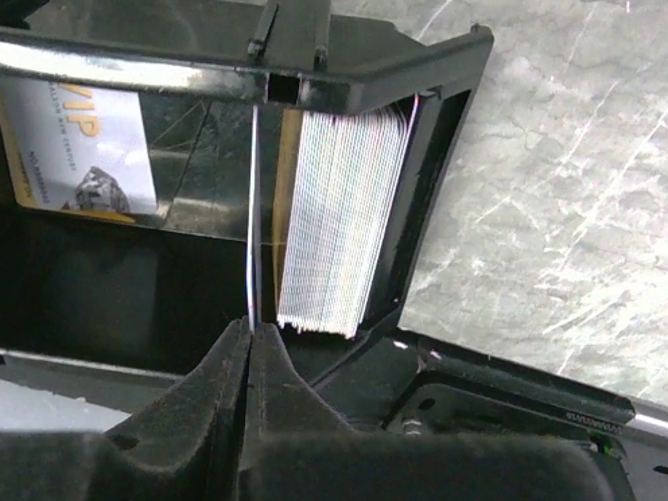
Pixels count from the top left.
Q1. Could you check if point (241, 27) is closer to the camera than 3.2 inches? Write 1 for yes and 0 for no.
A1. 0

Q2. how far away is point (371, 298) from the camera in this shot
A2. About 8.0 inches

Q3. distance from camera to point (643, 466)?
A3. About 13.4 inches

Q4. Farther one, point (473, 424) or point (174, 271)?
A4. Point (473, 424)

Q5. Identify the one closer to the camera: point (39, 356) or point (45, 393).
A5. Point (39, 356)

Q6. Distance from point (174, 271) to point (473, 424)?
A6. About 7.2 inches

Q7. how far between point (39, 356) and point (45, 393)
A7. About 5.9 inches

